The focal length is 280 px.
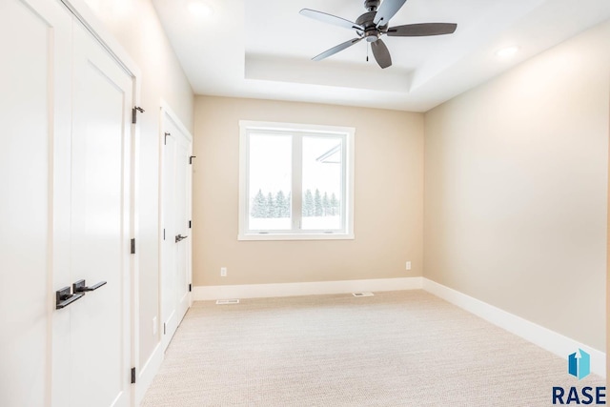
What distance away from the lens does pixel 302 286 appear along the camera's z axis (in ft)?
13.2

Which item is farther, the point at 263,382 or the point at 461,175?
the point at 461,175

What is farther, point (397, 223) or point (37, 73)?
point (397, 223)

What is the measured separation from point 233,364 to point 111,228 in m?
1.48

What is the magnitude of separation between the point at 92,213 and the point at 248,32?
7.67 ft

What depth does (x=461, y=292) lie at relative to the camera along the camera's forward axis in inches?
141

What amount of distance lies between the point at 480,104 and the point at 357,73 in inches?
59.1

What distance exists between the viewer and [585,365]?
2.21 meters

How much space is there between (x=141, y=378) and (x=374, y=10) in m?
3.16

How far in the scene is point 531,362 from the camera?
2334 millimetres

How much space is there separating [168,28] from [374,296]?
3.84 m

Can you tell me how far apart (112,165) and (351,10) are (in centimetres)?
231

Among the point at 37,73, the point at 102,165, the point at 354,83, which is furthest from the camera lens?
the point at 354,83

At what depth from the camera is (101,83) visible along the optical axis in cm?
139

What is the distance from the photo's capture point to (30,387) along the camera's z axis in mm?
942

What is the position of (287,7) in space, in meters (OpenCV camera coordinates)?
(-0.15, -1.69, 2.42)

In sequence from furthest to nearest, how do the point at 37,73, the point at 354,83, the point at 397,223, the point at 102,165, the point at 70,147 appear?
the point at 397,223 > the point at 354,83 > the point at 102,165 > the point at 70,147 > the point at 37,73

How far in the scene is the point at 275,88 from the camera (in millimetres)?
3523

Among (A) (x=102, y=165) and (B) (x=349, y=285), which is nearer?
(A) (x=102, y=165)

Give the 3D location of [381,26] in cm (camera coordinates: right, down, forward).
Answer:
(60, -138, 219)

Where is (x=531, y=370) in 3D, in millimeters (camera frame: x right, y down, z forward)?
(1793, 1321, 2229)

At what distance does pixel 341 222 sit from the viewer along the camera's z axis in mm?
4305

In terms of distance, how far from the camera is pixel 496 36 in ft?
7.86
